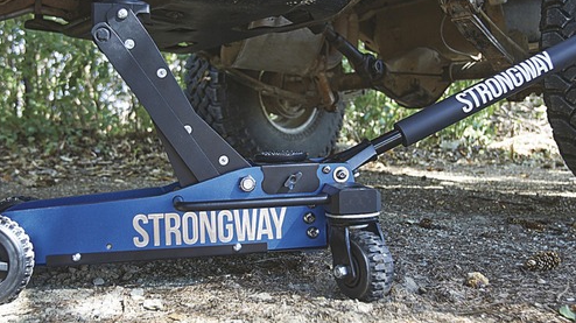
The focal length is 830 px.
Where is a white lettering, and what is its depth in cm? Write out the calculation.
Location: (208, 227)
Opposite edges: (135, 231), (283, 223)
Size in the image = √((283 - 135)² + (231 - 223)²) = 148 px
Actual size ≈ 27.4 cm
Distance from the camera = focal length × actual size / size in the image = 830 × 27.4 / 148 = 153.7 cm
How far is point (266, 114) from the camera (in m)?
3.272
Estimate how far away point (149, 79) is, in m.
1.544
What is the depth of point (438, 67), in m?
2.850
